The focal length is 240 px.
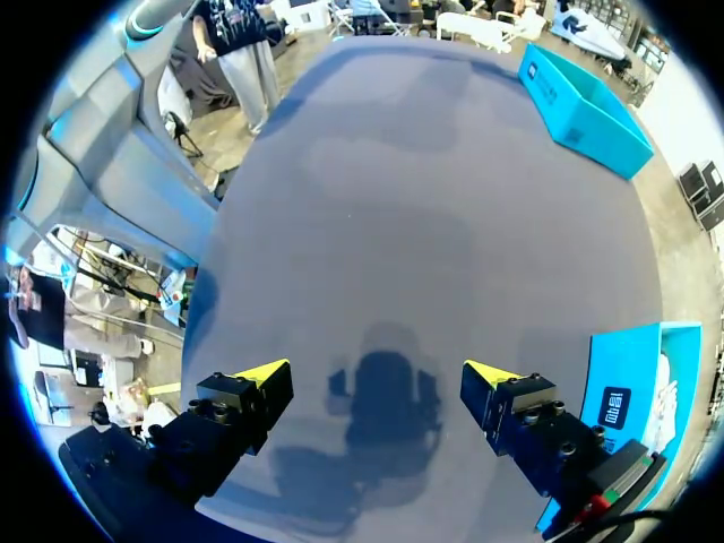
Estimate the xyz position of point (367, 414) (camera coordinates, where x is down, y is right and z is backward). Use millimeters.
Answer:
(164, -13, -252)

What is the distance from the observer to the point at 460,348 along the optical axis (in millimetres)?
266

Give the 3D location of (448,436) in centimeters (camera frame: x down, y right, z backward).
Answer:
(19.5, 8.7, -23.7)

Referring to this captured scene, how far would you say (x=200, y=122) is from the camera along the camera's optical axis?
67.15 inches

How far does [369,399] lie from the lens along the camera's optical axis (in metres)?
0.257

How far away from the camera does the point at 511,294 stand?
27.8cm

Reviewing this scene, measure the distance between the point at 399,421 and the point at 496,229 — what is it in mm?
285

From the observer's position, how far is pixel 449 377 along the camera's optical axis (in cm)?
25.8

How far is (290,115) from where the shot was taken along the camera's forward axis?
405mm

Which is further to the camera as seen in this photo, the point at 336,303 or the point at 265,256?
the point at 265,256

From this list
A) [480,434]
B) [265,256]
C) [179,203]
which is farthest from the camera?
[179,203]

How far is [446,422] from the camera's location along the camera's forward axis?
0.796 ft

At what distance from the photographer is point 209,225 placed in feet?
2.009

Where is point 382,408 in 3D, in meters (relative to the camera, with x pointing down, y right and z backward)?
(0.156, 0.006, -0.253)

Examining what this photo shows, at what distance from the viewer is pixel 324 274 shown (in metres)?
0.302

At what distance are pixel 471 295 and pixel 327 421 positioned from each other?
0.784 ft

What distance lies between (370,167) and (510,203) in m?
0.226

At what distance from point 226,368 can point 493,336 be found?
36.6 cm

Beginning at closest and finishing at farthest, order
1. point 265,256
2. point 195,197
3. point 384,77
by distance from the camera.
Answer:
point 265,256 → point 384,77 → point 195,197

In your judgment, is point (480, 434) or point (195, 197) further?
point (195, 197)

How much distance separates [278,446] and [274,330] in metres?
0.164

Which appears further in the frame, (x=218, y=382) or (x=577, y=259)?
(x=577, y=259)

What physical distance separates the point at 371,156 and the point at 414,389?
0.346 metres
